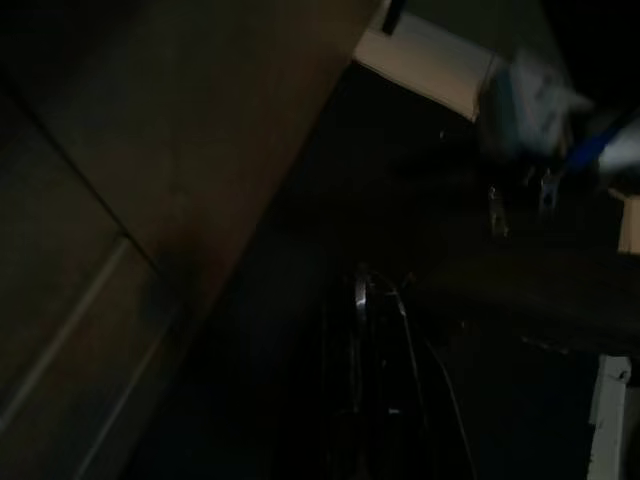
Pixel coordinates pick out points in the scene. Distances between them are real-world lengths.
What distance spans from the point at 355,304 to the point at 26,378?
0.886ft

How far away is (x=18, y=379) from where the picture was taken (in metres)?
0.251

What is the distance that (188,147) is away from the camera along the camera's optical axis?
335 millimetres

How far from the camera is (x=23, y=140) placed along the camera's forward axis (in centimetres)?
17.3

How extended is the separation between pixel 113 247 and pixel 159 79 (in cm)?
12.4

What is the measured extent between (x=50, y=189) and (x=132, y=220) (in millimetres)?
100

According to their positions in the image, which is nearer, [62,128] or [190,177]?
[62,128]

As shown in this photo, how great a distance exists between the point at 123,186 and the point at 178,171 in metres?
0.076

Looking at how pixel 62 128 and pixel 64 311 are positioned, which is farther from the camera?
pixel 64 311

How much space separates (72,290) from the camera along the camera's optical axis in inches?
10.45

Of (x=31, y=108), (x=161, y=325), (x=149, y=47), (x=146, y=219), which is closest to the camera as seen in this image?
(x=31, y=108)

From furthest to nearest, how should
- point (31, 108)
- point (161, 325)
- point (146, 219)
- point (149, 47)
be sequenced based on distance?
1. point (161, 325)
2. point (146, 219)
3. point (149, 47)
4. point (31, 108)

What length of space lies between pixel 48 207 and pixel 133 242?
115 mm

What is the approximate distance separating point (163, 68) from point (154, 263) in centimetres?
19.8

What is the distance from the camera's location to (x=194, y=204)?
416 mm

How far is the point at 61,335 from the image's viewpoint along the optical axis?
0.276m

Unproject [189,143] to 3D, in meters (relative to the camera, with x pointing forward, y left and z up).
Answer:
(0.333, 0.107, 0.077)

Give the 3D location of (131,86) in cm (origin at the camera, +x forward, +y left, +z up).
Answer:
(22.6, 10.6, 8.5)

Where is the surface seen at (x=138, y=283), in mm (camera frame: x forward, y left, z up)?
(368, 165, -43)

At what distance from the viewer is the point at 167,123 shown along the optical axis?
11.20 inches

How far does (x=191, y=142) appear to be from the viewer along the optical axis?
0.337 meters

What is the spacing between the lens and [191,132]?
328mm

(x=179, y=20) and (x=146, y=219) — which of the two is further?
(x=146, y=219)
